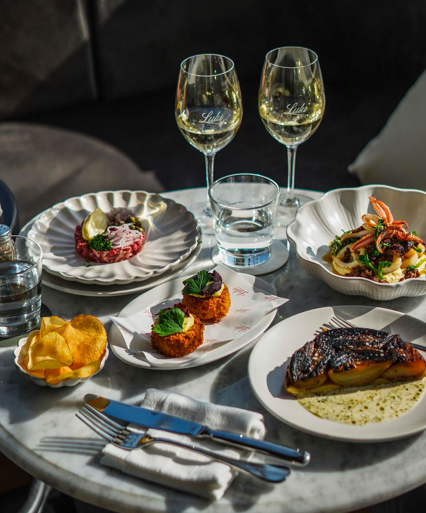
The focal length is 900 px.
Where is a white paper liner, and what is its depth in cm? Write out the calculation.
Pixel: (213, 333)
Edges: (126, 343), (287, 299)
Span in the image = √((287 − 126)² + (343 − 299)²) = 167 px
Actual span ≈ 17.4 cm
Distance = focal length × actual span / span in the image = 900 × 17.4 / 167 = 93.8 cm
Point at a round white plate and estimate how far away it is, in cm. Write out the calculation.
Pixel: (143, 266)
Edges: (21, 230), (198, 233)
Span in the image = √((198 − 21)² + (233 − 230)²) = 177 px
Actual span ≈ 21.7 cm
Distance = focal length × actual span / span in the image = 900 × 21.7 / 177 = 110.3 cm
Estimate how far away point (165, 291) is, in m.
0.99
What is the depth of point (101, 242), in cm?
104.6
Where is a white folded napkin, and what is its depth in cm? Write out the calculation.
Pixel: (184, 459)
Edges: (101, 462), (265, 430)
Span in the image = √((265 − 101)² + (462 − 430)²) = 167 px
Actual span ≈ 14.8 cm
Distance = focal length × actual span / span in the image = 900 × 14.8 / 167 = 79.8 cm
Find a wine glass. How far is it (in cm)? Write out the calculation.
Pixel: (208, 112)
Edges: (205, 232), (208, 54)
Span in the image = √((208 − 205)² + (232 − 54)²) = 178 px
Actual span ≈ 21.2 cm
Distance = focal length × actual span / span in the image = 900 × 21.2 / 178 = 107.2 cm
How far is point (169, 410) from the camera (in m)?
0.83
